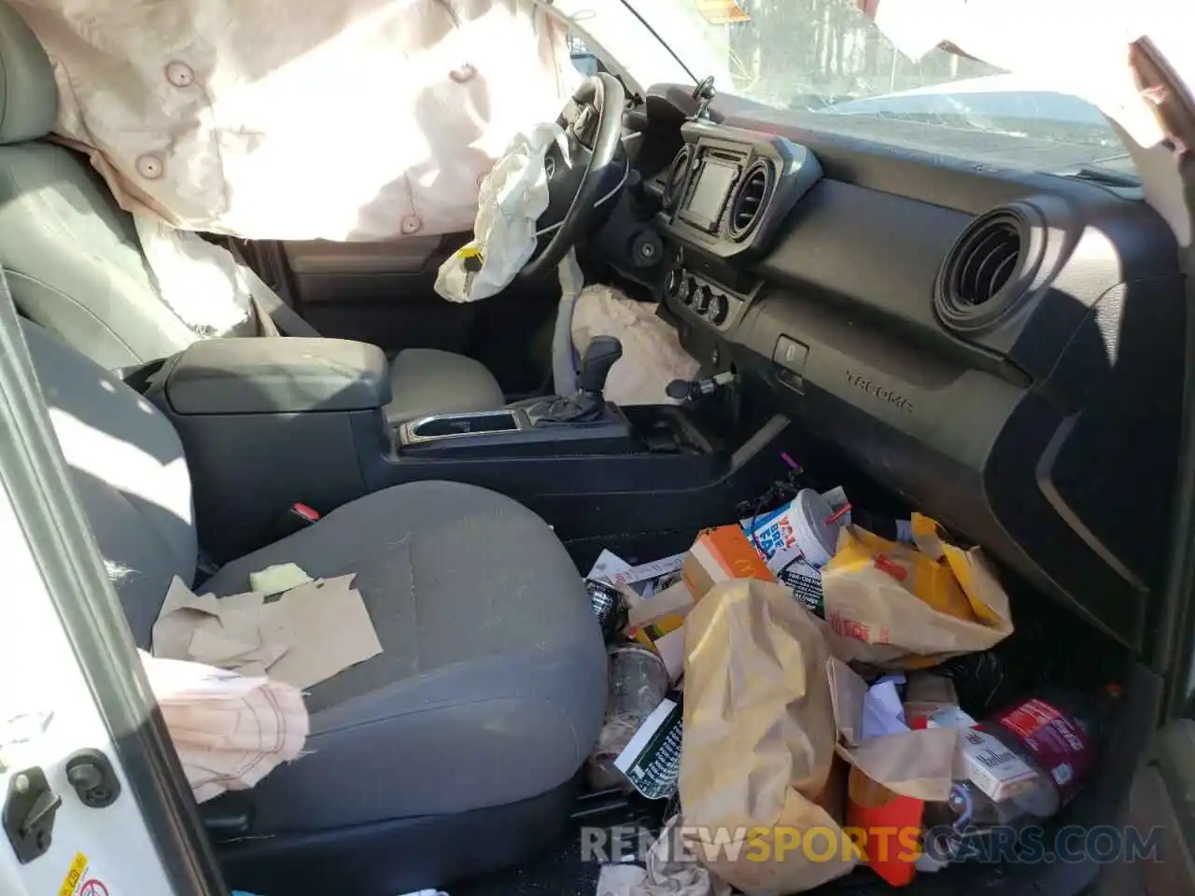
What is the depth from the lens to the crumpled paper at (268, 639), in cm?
117.6
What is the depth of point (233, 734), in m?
0.967
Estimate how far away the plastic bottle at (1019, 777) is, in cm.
112.2
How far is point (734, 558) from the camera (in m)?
1.460
